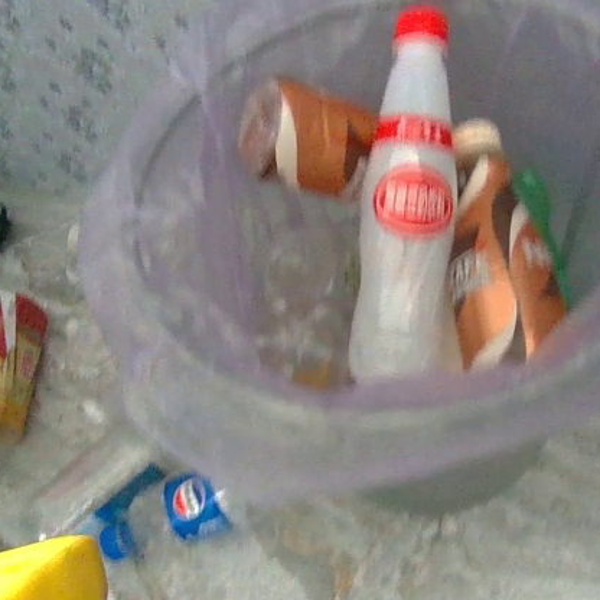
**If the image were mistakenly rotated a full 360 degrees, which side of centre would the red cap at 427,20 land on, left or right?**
right

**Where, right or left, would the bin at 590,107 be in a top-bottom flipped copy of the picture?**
right

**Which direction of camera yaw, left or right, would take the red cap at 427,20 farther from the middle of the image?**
left

